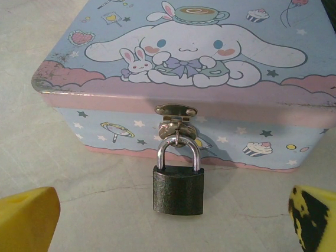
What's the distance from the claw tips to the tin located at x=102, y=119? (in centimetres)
around 7.4 centimetres
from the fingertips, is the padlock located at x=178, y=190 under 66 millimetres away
yes
